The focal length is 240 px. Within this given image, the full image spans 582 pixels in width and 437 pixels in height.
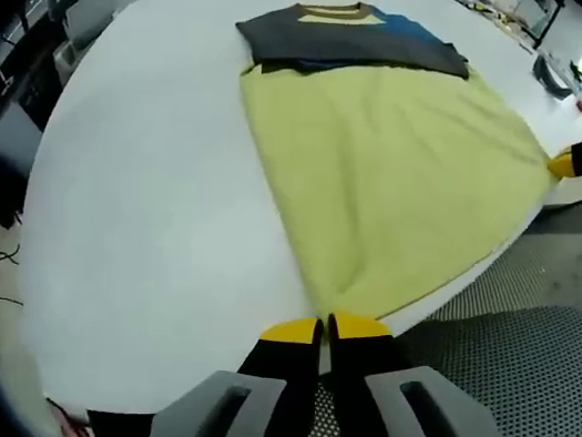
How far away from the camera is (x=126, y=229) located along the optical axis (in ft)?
0.496

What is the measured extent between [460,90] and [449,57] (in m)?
0.084

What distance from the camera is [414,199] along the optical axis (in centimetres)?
15.8

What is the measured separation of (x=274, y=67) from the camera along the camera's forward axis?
20.6cm

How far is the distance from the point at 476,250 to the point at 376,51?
250 millimetres

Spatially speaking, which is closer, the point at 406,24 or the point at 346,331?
the point at 346,331

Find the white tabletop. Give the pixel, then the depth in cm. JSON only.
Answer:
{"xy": [149, 189], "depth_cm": 16.2}

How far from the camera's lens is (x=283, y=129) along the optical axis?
0.584ft

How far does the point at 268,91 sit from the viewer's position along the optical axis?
7.63 inches

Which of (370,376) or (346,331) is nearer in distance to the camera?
(370,376)

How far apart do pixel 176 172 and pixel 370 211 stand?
0.148 meters

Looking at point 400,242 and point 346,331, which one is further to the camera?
point 400,242

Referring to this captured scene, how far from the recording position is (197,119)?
18.6 centimetres

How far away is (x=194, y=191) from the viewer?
0.161 m

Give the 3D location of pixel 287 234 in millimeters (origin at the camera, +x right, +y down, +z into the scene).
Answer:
(-2, 10, 150)

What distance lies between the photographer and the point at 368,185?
162 mm

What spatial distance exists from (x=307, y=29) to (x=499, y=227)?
327 mm

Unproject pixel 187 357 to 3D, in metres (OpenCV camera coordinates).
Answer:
(-0.069, 0.089, 0.122)
